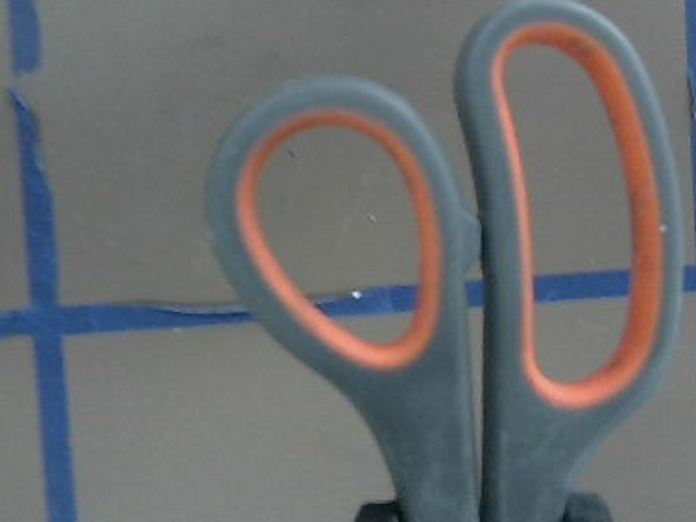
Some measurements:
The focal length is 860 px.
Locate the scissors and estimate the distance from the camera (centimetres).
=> (451, 353), 14.0 centimeters
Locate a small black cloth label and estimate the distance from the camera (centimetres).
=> Not in this picture
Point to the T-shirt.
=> Not found
